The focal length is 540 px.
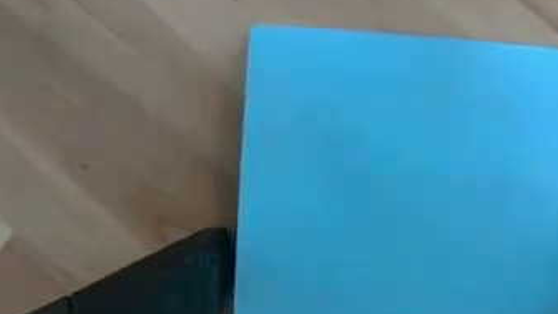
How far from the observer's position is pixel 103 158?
114mm

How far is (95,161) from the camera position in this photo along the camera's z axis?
0.375 ft

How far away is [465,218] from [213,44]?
0.059 meters

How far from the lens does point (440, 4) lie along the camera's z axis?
10.2cm

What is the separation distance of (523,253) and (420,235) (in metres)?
0.020

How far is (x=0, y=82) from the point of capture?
0.377 feet

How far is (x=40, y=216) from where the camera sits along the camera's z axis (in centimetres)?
11.7

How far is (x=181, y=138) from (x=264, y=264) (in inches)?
1.18

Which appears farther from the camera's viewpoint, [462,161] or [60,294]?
[60,294]

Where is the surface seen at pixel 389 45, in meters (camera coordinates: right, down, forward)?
(0.020, -0.021, 0.097)

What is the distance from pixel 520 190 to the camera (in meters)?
0.096

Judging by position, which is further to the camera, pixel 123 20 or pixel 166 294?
pixel 123 20

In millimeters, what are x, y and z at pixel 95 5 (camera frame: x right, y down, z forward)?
(-34, -29, 111)

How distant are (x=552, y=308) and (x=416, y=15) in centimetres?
6.3

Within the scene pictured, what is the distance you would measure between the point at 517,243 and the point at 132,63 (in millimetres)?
82

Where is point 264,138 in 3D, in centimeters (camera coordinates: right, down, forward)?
(-0.2, -0.3, 10.2)

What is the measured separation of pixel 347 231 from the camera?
101mm

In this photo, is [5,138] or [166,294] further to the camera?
[5,138]

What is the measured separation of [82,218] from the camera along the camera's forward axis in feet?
0.380

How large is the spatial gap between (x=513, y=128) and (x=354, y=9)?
38 millimetres

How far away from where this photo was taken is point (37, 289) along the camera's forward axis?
0.119 meters
